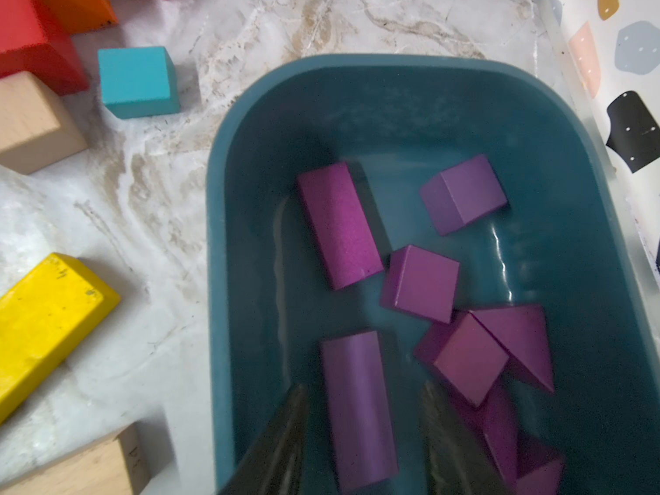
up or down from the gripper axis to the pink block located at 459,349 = Down
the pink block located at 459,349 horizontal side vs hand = Right
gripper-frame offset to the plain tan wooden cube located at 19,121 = Left 15 cm, up 7 cm, forward 7 cm
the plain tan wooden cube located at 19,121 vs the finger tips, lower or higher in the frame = Higher
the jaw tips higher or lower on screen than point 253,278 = Lower
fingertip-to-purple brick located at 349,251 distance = 7 cm
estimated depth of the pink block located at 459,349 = 14 cm
